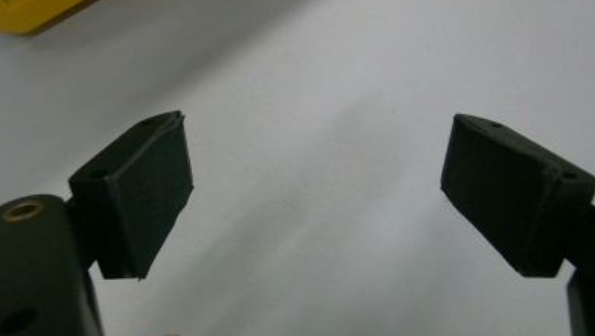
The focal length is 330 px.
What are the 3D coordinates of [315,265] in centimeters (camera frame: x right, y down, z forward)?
(0.8, 4.3, 14.7)

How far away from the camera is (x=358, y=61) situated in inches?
7.10

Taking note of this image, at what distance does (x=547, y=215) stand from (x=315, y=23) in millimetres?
156

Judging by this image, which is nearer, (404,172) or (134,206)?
(134,206)

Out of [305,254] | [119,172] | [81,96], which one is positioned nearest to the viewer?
[119,172]

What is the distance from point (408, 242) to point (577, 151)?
10.1cm

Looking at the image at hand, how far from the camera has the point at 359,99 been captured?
0.17m

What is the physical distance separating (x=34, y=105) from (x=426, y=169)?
20.3cm

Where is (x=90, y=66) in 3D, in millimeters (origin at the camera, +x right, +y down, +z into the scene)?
(-113, -56, 178)

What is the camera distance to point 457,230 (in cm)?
15.2

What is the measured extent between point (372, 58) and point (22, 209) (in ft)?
0.54

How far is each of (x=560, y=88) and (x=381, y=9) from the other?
4.21 inches

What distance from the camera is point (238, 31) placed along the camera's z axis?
0.19 m

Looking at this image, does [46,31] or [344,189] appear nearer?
[344,189]

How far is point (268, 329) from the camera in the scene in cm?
13.9

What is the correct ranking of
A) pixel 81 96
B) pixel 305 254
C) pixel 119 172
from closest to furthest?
pixel 119 172
pixel 305 254
pixel 81 96

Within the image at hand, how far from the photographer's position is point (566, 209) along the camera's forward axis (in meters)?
0.07

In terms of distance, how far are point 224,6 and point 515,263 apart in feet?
0.62

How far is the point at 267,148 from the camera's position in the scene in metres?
0.16

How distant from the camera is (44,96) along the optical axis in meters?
0.17

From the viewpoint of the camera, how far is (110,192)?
6.6cm

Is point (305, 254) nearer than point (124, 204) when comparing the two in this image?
No

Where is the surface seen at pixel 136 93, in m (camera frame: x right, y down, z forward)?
(-0.085, -0.039, 0.173)
